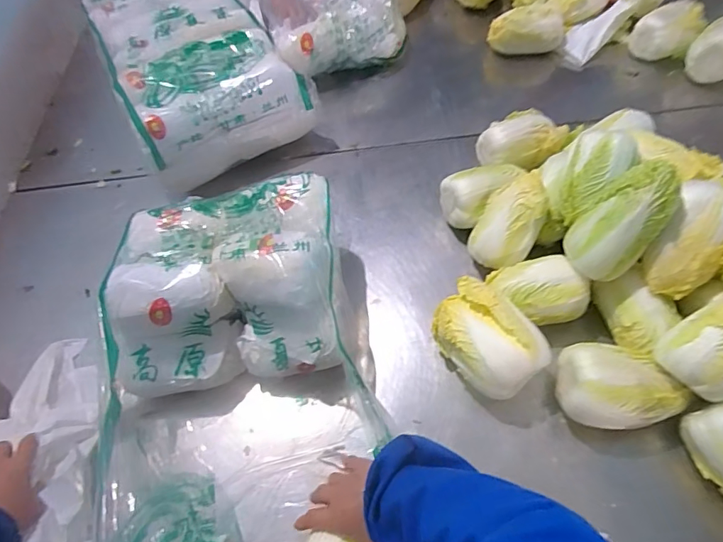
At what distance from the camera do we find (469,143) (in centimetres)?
97.7

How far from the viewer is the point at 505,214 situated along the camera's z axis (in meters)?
0.74

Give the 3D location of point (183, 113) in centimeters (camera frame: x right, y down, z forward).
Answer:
(-33.3, -29.5, 88.1)

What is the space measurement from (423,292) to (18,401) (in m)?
0.65

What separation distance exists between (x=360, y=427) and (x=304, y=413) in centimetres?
8.8

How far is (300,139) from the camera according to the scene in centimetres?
102.9

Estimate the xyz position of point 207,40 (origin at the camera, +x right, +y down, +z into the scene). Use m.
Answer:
(-0.315, -0.471, 0.960)

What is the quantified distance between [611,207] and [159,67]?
84.8 centimetres

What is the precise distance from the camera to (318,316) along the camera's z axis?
676mm

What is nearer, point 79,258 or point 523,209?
point 523,209

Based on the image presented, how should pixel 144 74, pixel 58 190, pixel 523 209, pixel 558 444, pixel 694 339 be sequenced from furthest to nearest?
pixel 58 190
pixel 144 74
pixel 523 209
pixel 558 444
pixel 694 339

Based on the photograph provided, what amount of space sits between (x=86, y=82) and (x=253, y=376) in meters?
1.09

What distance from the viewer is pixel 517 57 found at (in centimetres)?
111.8

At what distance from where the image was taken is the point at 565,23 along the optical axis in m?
1.11

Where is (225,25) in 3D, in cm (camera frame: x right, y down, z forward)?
(-28.9, -52.4, 99.9)

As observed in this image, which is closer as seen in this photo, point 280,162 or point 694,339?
point 694,339

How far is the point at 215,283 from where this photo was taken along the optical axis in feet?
2.19

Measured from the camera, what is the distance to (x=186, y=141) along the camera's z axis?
2.960 ft

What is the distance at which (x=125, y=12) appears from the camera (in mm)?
1105

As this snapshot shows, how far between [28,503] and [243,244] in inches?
15.96

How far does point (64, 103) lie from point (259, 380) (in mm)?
1078

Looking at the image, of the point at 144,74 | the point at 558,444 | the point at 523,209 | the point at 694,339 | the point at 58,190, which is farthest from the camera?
the point at 58,190
